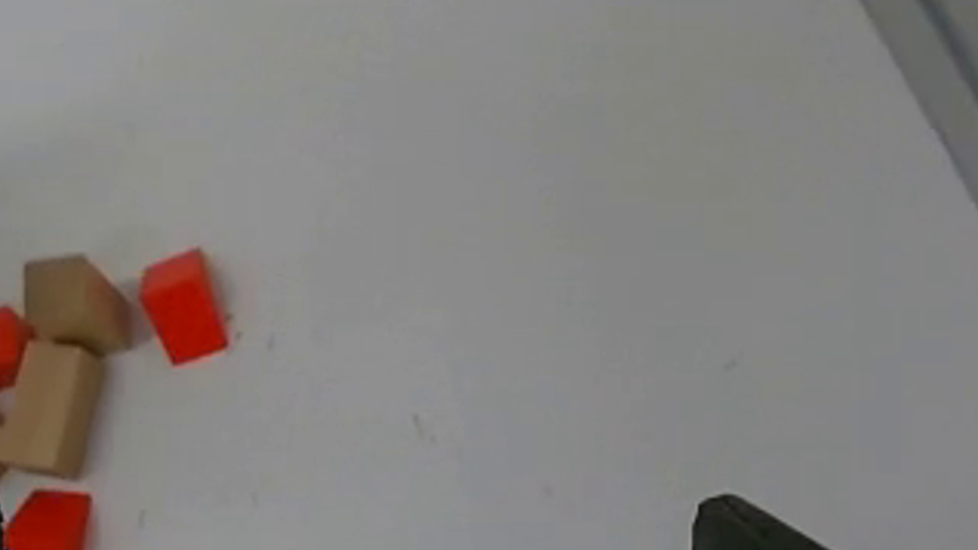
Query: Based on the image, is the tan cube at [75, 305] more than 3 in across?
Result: No.
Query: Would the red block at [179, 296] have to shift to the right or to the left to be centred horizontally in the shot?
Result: Right.
